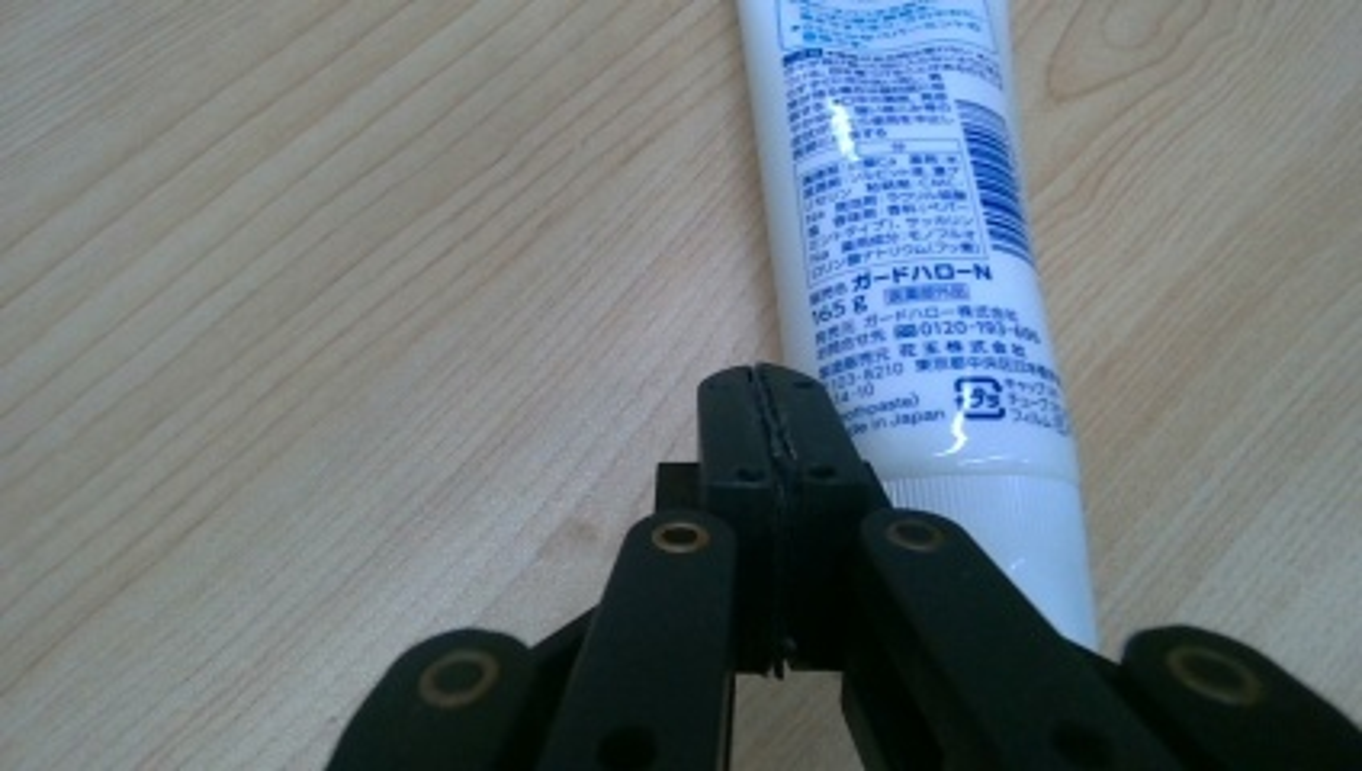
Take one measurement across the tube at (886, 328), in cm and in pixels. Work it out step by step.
True span ≈ 3.9 cm
Edge pixels: (785, 344), (1043, 305)
Span in pixels = √((1043 - 785)² + (344 - 305)²) = 261 px
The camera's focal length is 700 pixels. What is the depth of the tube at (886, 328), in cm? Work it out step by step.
Depth = focal length · true span / span in pixels = 700 · 3.9 / 261 = 10.5 cm
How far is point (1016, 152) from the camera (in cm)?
12.0
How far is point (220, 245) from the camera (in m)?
0.140
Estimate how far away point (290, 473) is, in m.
0.127
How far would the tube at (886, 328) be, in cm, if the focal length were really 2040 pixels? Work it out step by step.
Depth = focal length · true span / span in pixels = 2040 · 3.9 / 261 = 30.5 cm
